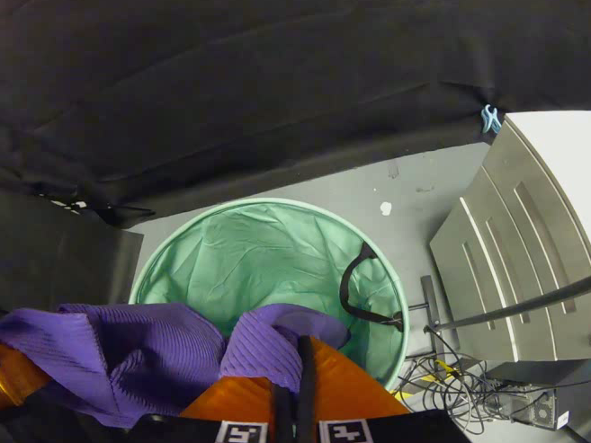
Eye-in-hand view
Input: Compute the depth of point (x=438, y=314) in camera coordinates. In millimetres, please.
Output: 715 mm
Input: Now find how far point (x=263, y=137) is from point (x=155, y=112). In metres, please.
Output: 0.332 m
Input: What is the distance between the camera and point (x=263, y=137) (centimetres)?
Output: 83.5 cm
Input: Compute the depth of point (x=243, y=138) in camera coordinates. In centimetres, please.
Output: 82.0 cm
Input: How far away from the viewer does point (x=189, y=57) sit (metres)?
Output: 0.515 m
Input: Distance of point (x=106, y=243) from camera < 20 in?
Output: No
